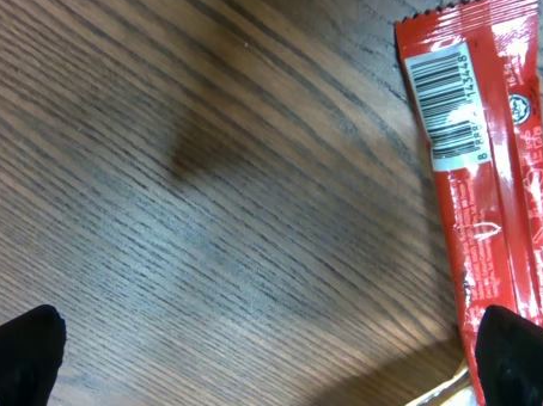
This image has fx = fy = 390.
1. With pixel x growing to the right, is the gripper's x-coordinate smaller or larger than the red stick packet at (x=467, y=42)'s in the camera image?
smaller
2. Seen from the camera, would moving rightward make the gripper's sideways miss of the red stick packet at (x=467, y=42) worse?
no
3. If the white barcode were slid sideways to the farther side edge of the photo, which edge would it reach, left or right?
left
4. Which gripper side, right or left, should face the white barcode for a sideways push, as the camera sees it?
right
